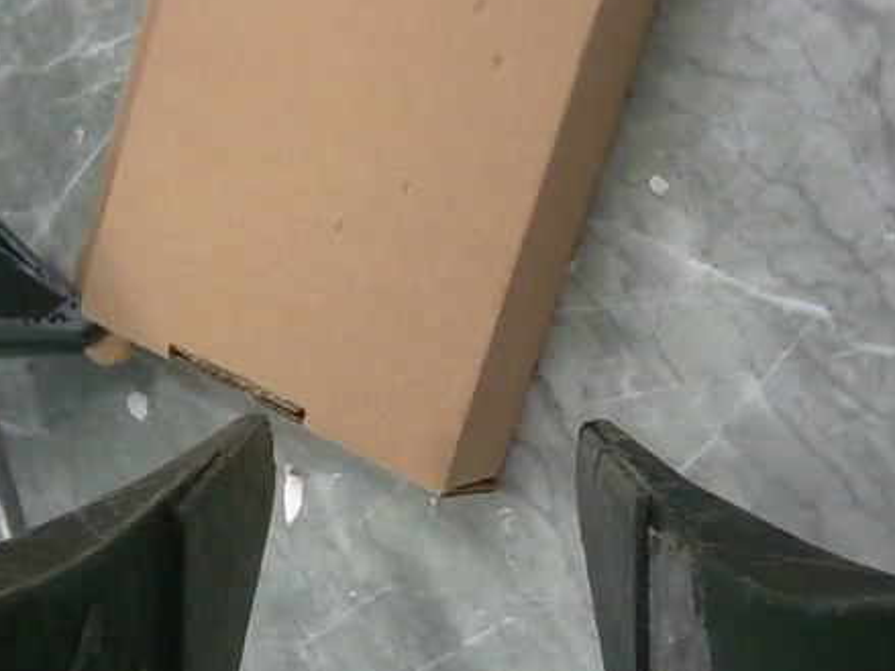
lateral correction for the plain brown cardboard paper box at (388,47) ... Left: 1.3 cm
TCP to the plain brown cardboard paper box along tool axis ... 8.5 cm
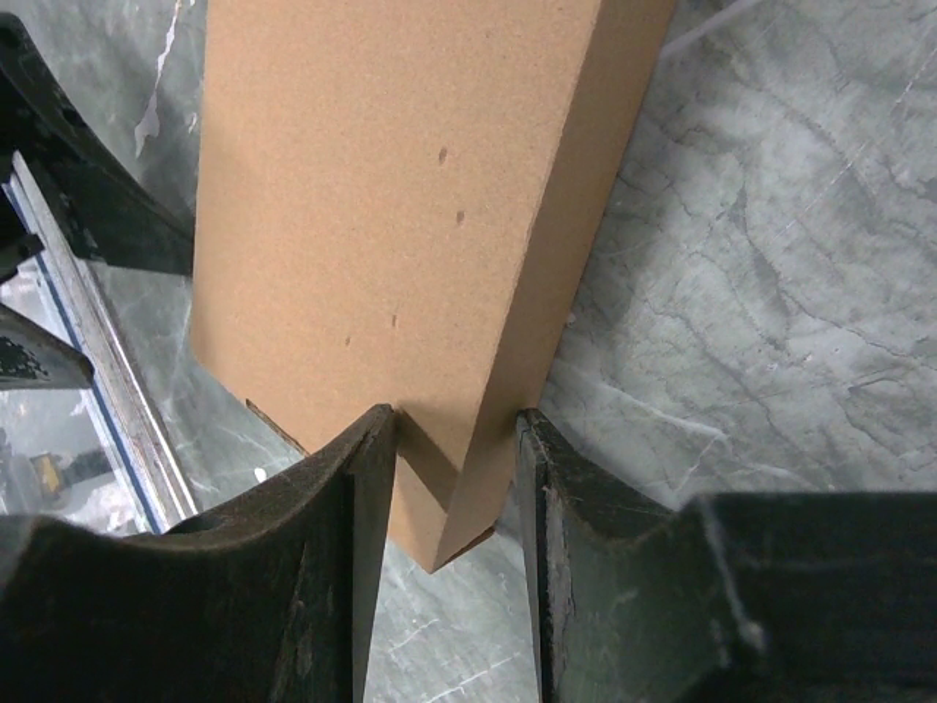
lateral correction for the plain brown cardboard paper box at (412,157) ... Left: 1.2 cm
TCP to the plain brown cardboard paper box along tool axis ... 3.2 cm
